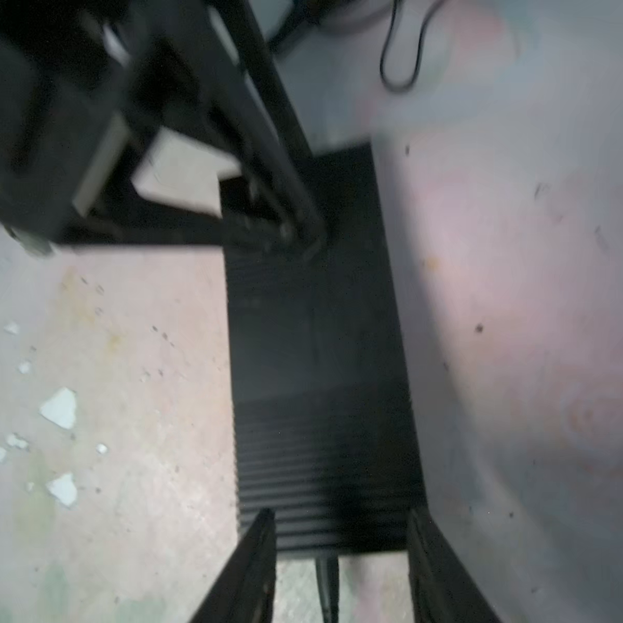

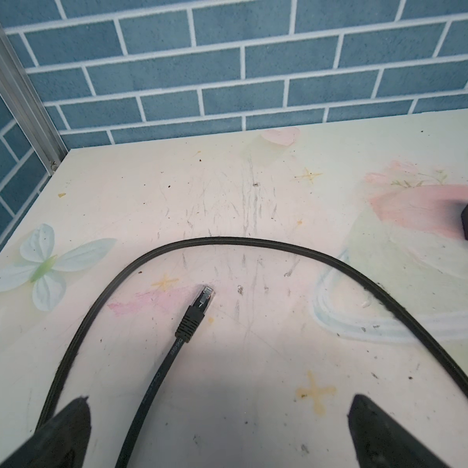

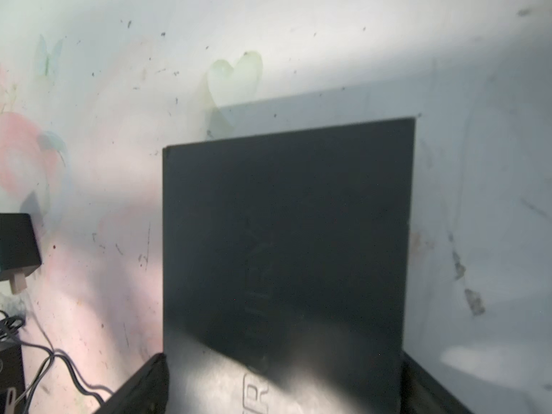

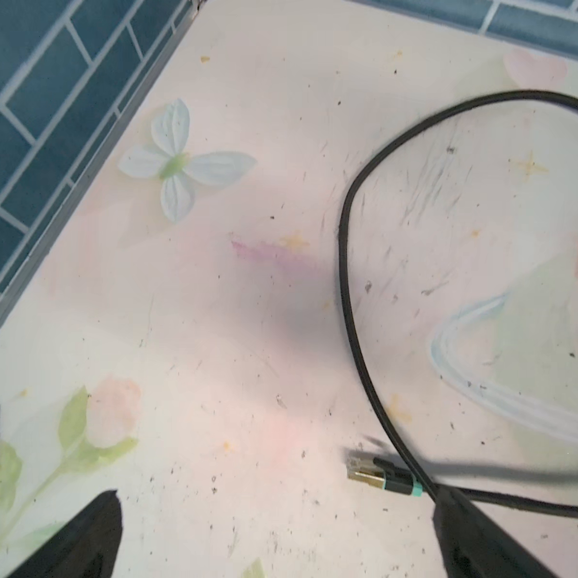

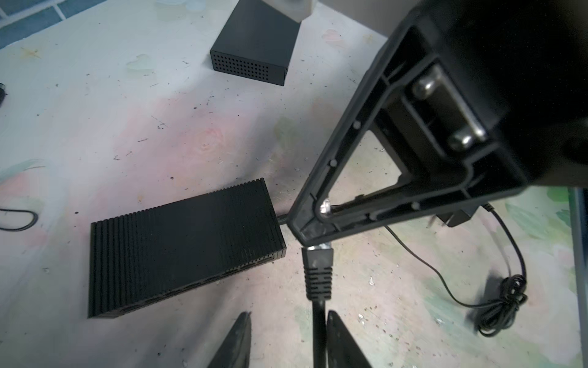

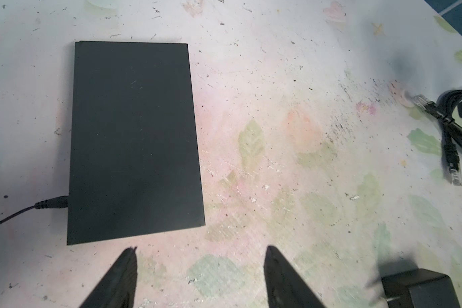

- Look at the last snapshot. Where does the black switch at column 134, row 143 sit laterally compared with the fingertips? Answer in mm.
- 51 millimetres left
